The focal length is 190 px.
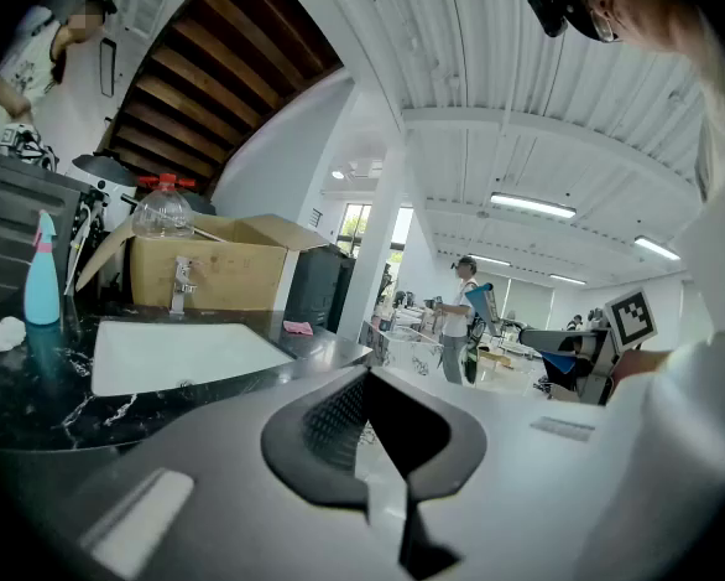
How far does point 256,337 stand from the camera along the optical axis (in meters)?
0.520

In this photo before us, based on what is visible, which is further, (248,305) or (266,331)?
(248,305)

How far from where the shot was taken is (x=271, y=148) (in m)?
1.298

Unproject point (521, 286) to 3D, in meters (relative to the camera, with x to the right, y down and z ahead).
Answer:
(4.321, -0.050, 4.175)

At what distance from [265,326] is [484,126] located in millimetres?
2130

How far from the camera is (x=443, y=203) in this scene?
9.590ft

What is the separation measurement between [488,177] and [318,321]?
271.6cm

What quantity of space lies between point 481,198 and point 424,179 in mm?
983

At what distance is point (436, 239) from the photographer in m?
4.362

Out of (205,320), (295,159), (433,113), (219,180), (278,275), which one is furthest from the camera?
(219,180)

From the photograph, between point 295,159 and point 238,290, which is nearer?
point 238,290

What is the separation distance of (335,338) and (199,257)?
549 millimetres

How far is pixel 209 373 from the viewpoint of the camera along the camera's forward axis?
0.986 ft

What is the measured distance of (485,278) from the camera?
181.06 inches

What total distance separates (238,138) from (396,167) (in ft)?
5.341

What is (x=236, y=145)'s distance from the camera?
4.305 ft

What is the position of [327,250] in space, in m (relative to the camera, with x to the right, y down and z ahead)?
(-0.277, -0.309, 1.424)

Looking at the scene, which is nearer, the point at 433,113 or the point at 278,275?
the point at 278,275

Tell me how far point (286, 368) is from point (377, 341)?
31.80 inches

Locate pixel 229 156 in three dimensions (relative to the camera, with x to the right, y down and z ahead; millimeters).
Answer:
(-1356, -1334, 1388)

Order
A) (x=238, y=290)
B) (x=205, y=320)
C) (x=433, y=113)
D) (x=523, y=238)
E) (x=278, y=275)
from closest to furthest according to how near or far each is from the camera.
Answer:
1. (x=205, y=320)
2. (x=238, y=290)
3. (x=278, y=275)
4. (x=433, y=113)
5. (x=523, y=238)

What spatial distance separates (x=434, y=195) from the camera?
2865 mm

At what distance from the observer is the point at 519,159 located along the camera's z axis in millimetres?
1421
